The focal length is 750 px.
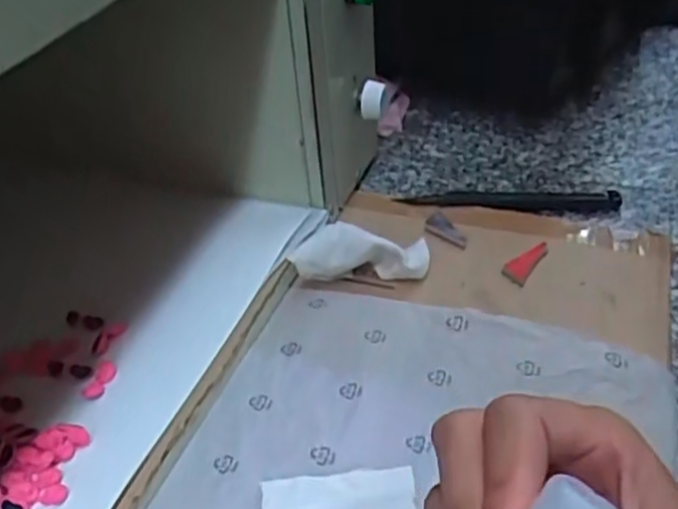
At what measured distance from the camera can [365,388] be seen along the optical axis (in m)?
0.38

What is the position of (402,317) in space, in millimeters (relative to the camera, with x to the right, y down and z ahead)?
(35, 35, 420)

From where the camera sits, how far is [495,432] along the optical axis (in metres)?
0.20

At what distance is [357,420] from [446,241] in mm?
163

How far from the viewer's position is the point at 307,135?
0.46 metres

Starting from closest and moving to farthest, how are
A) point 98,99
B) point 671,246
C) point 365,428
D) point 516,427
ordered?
point 516,427 < point 365,428 < point 671,246 < point 98,99

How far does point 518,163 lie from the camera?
588mm

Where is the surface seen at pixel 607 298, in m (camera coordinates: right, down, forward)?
(0.158, 0.026, 0.441)

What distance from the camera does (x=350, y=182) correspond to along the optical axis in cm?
53.6

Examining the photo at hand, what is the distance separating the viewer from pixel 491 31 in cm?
60.0

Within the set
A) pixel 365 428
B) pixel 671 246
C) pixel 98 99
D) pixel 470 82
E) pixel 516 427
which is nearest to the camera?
pixel 516 427

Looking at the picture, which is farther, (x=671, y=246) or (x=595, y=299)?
(x=671, y=246)

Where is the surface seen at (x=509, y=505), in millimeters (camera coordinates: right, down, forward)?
(42, 61, 184)

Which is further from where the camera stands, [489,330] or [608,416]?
[489,330]

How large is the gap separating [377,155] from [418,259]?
16.7cm

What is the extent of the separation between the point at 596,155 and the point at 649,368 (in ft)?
0.81

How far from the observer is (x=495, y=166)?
1.916ft

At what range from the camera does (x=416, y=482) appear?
0.34 meters

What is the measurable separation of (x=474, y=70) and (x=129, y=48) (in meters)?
0.34

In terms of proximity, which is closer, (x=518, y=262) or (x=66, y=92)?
(x=518, y=262)

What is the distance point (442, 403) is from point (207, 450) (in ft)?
0.39

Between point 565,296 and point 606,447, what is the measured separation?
0.25 meters

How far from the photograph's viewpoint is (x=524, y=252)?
470 millimetres
